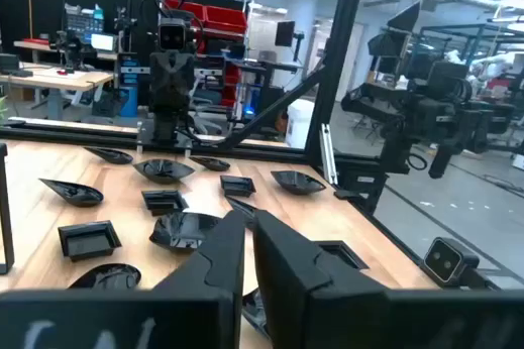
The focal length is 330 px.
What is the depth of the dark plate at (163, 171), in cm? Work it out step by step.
Actual size ≈ 9.8 cm
Opposite edges: (138, 171), (193, 171)
Apparent size = 193 − 138 = 55 px
Depth = focal length × actual size / apparent size = 330 × 9.8 / 55 = 58.8 cm
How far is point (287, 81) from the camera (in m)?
3.64
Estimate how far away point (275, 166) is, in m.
0.77
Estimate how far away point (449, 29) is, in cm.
394.4
